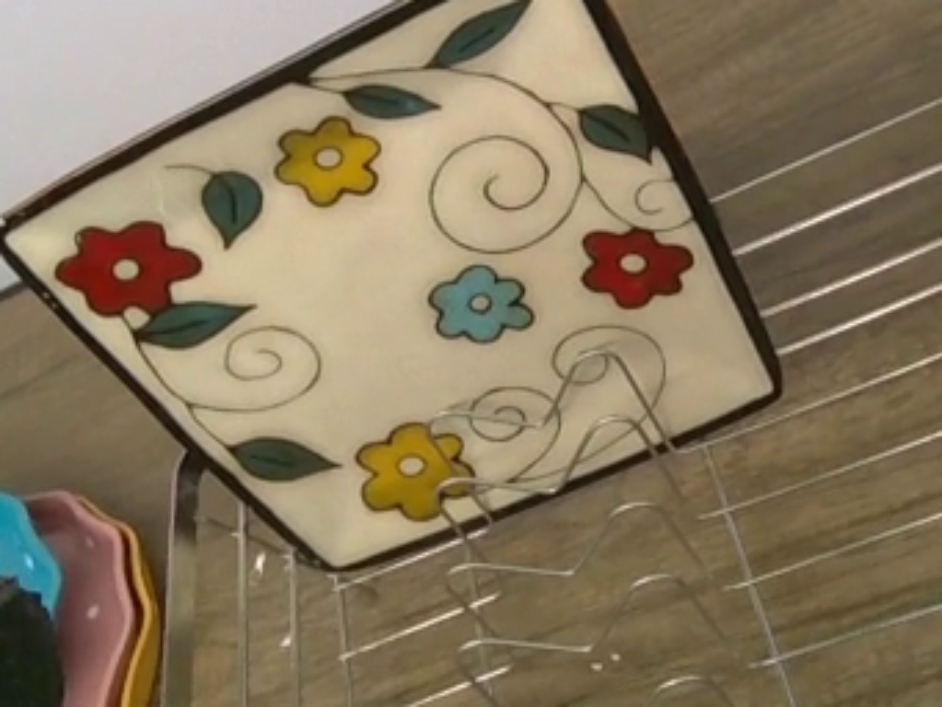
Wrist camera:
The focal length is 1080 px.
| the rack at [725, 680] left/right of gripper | right |
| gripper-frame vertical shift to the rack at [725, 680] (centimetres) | 24.1 down |
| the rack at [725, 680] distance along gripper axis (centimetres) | 22.4 |
